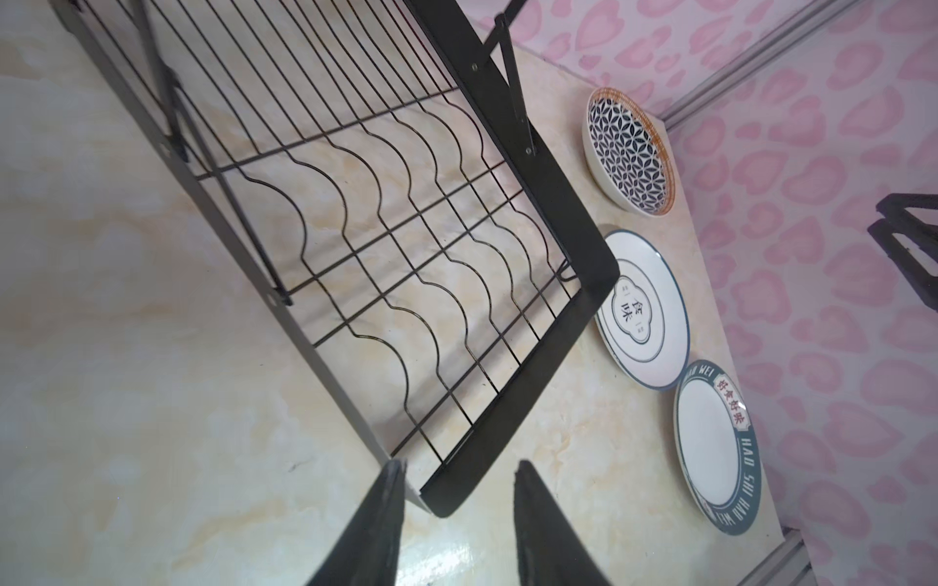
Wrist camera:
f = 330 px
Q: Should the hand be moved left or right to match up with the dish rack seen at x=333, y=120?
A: left
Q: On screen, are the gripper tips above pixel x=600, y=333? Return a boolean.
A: False
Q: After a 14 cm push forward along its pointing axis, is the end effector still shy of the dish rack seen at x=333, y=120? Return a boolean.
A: True
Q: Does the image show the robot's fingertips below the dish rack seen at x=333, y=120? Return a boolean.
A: True
